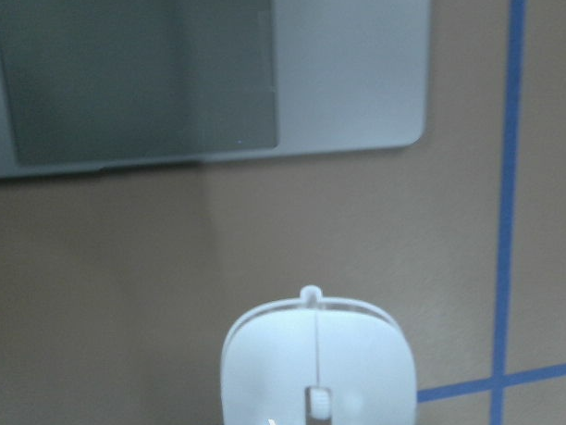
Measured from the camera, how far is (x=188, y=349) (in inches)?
10.45

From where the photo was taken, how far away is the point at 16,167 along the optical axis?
221 millimetres

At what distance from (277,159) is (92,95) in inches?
3.94

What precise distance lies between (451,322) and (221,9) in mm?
235

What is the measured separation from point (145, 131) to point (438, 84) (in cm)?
16.4

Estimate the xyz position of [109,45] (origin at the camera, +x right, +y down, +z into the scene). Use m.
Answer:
(-0.085, -0.082, 0.211)

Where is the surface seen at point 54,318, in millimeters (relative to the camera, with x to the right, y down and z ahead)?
(-132, 61, 248)

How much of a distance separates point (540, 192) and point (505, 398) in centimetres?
14.6

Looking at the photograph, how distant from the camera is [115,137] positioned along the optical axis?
22.2cm

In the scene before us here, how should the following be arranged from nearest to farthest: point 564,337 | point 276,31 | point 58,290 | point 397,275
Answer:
point 276,31, point 58,290, point 397,275, point 564,337

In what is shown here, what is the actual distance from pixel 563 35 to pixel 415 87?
0.096 m

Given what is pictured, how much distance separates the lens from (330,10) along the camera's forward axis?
0.725 ft

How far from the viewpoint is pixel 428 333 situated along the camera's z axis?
28.3cm

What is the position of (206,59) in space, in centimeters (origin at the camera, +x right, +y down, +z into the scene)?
(-3.9, -7.7, 21.8)

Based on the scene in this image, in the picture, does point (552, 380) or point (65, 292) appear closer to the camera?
point (65, 292)

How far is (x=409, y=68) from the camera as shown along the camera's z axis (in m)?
0.233

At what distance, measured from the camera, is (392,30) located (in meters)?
0.228

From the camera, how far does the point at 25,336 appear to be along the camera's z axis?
0.248m

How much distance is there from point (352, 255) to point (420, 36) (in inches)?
5.08

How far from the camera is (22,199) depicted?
9.04 inches

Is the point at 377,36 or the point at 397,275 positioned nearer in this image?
the point at 377,36

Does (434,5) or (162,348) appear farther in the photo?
(162,348)

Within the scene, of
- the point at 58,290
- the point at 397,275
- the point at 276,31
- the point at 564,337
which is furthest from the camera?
the point at 564,337
